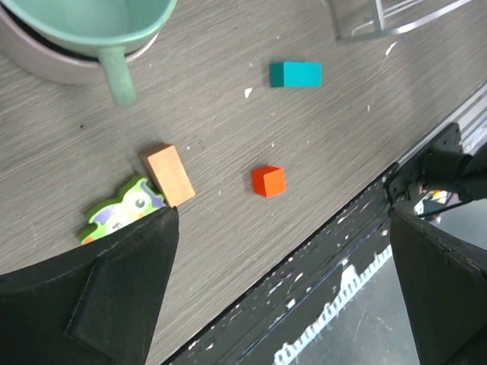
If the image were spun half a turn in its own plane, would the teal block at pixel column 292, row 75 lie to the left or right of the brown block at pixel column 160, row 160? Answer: Left
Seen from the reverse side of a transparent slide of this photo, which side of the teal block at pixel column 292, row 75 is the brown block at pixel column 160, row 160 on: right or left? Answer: Right
